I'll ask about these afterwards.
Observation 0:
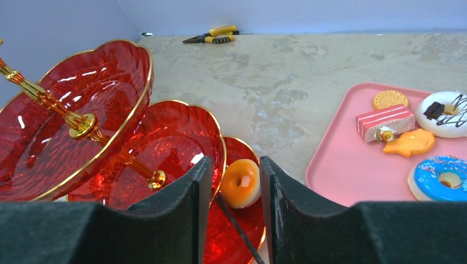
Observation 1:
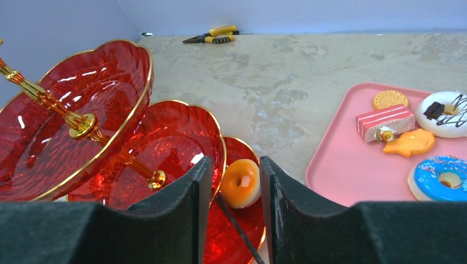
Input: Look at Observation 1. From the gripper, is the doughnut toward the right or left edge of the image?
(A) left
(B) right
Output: B
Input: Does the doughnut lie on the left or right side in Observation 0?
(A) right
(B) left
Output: A
